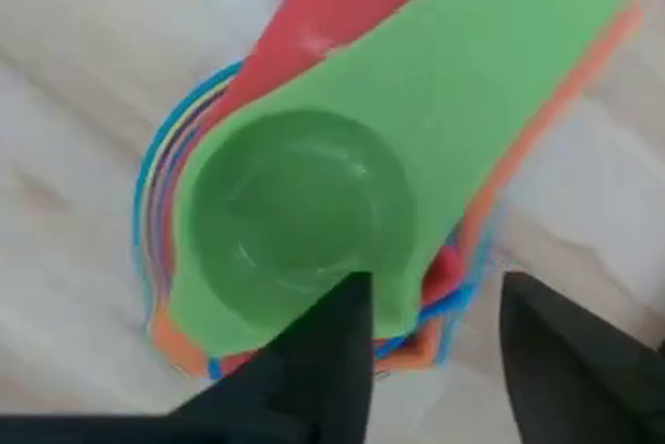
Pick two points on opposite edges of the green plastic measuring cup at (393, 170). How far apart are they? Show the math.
True span ≈ 11.3 cm
Edges: (178, 323), (611, 18)
Apparent span = √((611 - 178)² + (323 - 18)²) = 530 px
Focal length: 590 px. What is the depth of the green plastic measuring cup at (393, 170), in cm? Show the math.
Depth = focal length · true span / apparent span = 590 · 11.3 / 530 = 12.6 cm
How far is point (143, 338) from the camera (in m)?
0.193
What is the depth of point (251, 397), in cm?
6.2
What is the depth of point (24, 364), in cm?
19.1
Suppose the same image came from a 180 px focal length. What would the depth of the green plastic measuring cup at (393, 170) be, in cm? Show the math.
Depth = focal length · true span / apparent span = 180 · 11.3 / 530 = 3.8 cm
